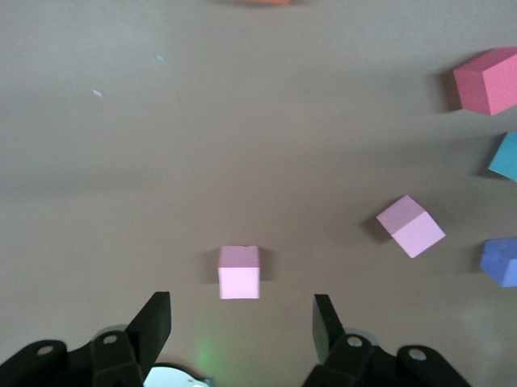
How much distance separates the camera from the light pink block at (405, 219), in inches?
about 18.4 in
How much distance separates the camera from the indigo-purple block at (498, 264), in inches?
about 20.7 in
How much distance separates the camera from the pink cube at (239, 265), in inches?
about 19.0 in
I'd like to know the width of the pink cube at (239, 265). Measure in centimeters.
about 6.1 cm
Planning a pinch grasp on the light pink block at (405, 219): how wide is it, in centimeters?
about 5.9 cm
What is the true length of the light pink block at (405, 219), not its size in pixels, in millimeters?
about 83 mm
